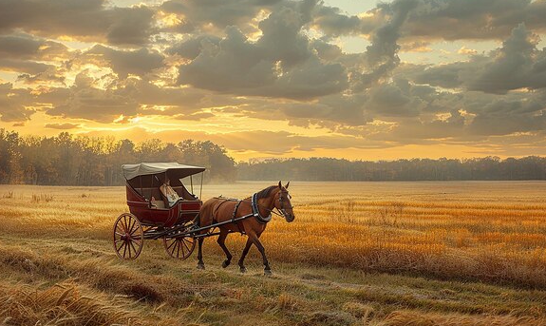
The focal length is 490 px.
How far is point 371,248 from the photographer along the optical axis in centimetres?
1577

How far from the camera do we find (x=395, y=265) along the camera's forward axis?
14595 millimetres

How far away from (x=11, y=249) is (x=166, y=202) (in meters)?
4.72

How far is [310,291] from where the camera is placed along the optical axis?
11.6 meters

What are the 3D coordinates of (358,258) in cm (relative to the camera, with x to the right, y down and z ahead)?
(265, 297, 1524)

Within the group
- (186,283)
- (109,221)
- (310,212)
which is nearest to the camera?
(186,283)

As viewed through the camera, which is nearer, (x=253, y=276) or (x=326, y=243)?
(x=253, y=276)

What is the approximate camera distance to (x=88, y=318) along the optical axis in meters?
7.56

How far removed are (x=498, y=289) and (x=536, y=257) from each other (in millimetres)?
3221

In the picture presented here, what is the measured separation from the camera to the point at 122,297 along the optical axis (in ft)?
33.3

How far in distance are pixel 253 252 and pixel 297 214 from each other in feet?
56.2

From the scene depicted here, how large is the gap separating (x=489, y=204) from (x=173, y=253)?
126 ft

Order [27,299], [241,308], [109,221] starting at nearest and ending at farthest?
[27,299], [241,308], [109,221]

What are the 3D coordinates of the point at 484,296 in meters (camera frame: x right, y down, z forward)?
(5.16, 3.24, 11.99)

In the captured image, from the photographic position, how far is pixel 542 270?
13443mm

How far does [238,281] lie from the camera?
12411 mm

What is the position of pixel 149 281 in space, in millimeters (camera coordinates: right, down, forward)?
(-2853, 2745, 11364)

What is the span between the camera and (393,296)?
1109cm

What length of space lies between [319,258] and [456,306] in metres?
5.85

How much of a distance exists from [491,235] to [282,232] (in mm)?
9489

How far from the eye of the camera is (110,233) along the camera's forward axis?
72.0 feet

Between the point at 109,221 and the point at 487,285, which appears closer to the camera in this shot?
the point at 487,285

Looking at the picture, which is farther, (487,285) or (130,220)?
(130,220)
